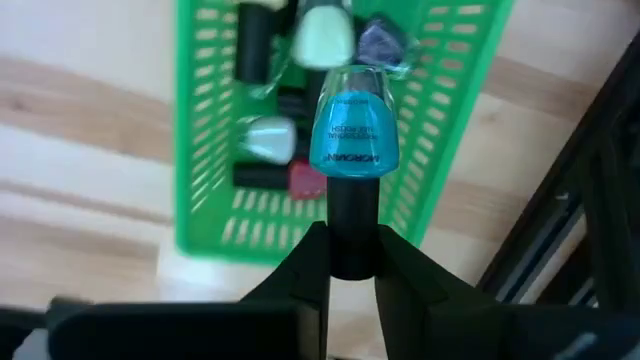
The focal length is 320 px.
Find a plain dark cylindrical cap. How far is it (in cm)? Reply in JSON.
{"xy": [256, 16], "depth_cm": 12.8}
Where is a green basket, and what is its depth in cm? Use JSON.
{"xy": [243, 225], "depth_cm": 17.1}
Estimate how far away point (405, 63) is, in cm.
15.5
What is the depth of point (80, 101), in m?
0.173
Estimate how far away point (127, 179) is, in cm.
19.5
